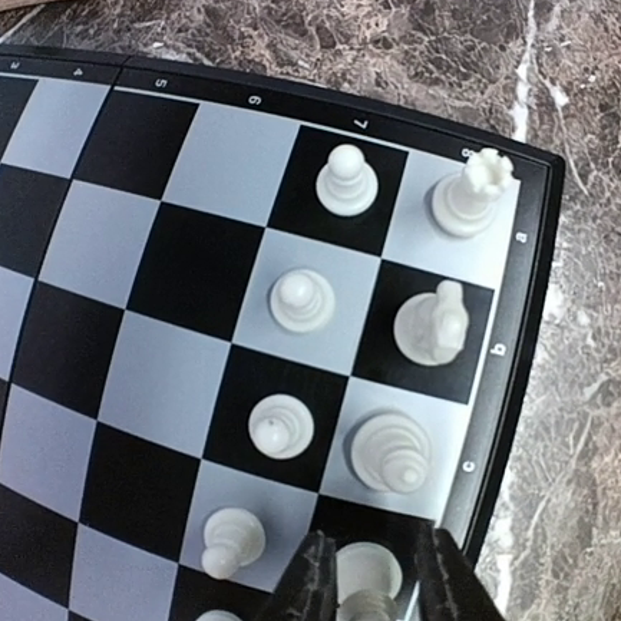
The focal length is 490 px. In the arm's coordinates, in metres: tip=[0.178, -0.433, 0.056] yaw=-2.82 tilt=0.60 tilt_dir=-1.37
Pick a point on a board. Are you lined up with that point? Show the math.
Board: at (118, 205)
Where the gripper would land if lowered straight down: (369, 518)
Gap right in the picture ≈ -0.069 m
Gap up in the picture ≈ 0.084 m
Picture right, in the arm's axes = (cos(yaw), sin(yaw)) = (cos(-2.82), sin(-2.82)) = (-0.949, -0.316)
Picture up, in the arm's axes = (-sin(yaw), cos(yaw)) = (0.316, -0.949)
Move = gap right · picture right + gap up · picture up = -0.069 · (-0.949, -0.316) + 0.084 · (0.316, -0.949) = (0.092, -0.058) m
Goal = tip + move = (0.178, -0.433) + (0.092, -0.058) = (0.270, -0.491) m
Length of the move = √(0.092² + (-0.058)²) = 0.109 m
Lined up (within 0.02 m)? 0.109 ≥ 0.02, so no
